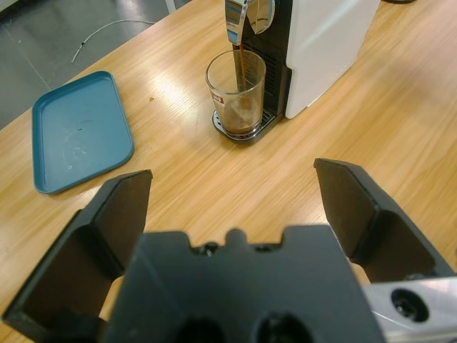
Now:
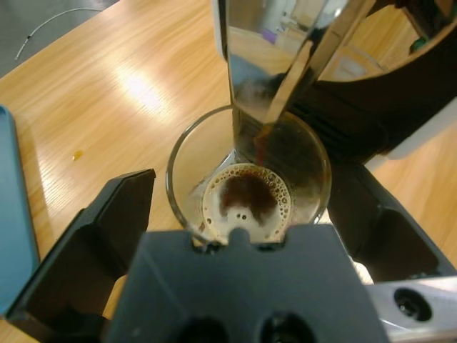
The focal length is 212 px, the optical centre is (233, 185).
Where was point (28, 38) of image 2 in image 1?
[82, 44]
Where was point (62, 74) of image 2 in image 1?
[139, 57]
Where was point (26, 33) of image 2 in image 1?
[80, 40]
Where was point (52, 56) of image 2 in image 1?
[132, 47]
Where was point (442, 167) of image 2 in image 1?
[366, 102]
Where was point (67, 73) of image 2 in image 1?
[142, 56]
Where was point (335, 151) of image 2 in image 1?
[271, 68]
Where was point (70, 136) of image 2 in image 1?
[146, 90]
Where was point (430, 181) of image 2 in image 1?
[355, 109]
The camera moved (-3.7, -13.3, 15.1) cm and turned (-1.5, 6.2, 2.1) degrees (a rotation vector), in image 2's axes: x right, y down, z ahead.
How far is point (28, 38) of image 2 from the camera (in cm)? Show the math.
Match in image 1: (82, 44)
Lens distortion: too large to triangulate
Estimated depth ≈ 146.9 cm
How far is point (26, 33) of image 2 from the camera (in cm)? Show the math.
Match in image 1: (80, 40)
Lens distortion: too large to triangulate
Estimated depth ≈ 149.6 cm
